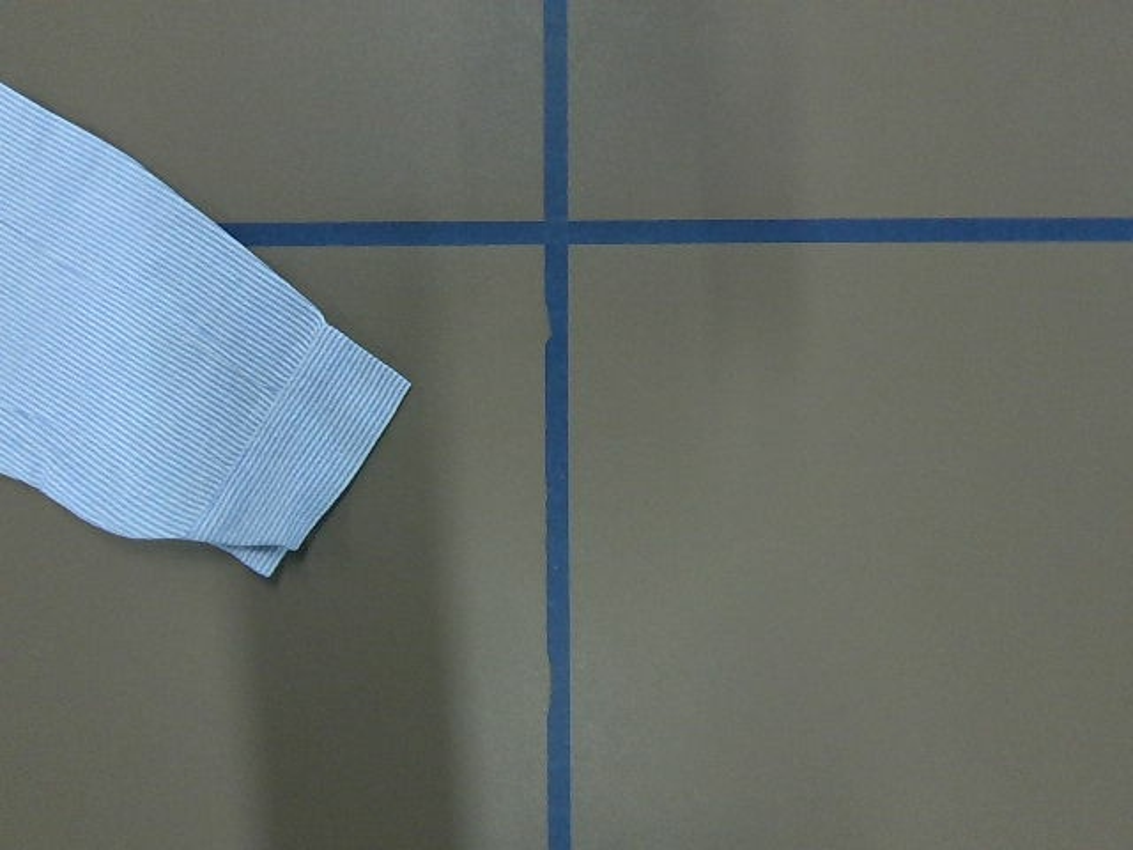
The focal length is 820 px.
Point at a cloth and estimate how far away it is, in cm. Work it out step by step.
Pixel: (183, 399)
Edge pixels: (23, 480), (217, 227)
Size in the image = √((217 − 23)² + (480 − 227)²) = 319 px
Real size ≈ 13.4 cm
Distance = focal length × real size / size in the image = 820 × 13.4 / 319 = 34.4 cm
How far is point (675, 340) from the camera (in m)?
0.35
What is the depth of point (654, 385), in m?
0.35
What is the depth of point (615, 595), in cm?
35.0
